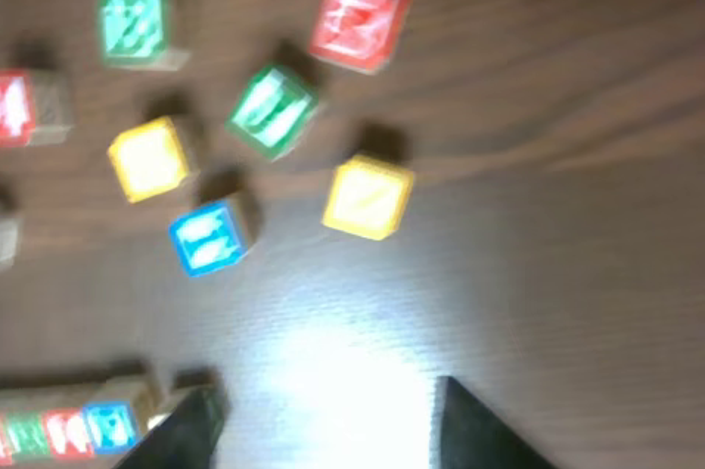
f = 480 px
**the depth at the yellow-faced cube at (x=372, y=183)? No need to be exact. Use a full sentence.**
The distance from the camera to the yellow-faced cube at (x=372, y=183) is 22 centimeters.

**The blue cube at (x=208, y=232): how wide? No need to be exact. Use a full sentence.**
The blue cube at (x=208, y=232) measures 4 centimeters across.

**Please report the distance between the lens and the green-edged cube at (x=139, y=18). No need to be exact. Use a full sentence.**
The estimated depth of the green-edged cube at (x=139, y=18) from the camera is 22 centimeters.

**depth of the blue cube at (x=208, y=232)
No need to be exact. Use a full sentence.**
Seen from the camera, the blue cube at (x=208, y=232) lies at a depth of 24 centimeters.

